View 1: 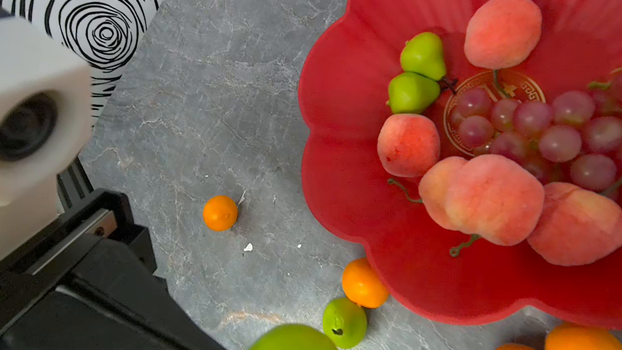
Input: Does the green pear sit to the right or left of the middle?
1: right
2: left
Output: 1
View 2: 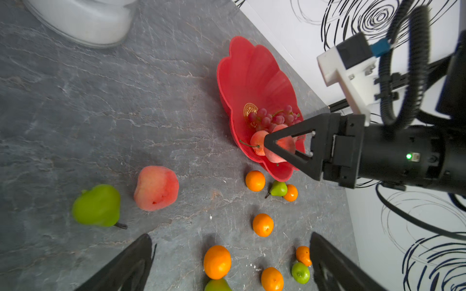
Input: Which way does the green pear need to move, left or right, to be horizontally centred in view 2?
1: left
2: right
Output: 2
